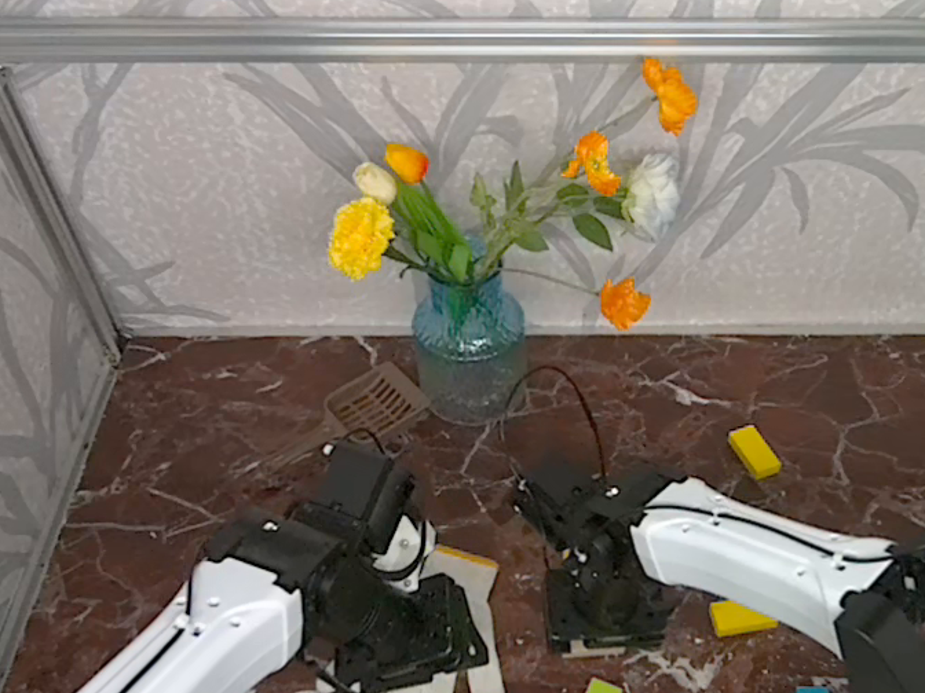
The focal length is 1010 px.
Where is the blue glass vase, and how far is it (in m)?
(485, 392), 1.168 m
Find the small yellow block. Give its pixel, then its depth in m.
(746, 439), 1.127 m
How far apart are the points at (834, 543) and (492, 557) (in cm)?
47.7
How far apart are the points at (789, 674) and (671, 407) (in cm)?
34.4
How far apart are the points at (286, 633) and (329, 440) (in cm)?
56.9
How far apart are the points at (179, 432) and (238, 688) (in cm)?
65.7
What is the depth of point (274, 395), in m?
1.180
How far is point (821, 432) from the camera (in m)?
1.143
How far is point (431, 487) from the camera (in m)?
1.093
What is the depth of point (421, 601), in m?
0.755
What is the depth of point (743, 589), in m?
0.638
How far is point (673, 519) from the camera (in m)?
0.679
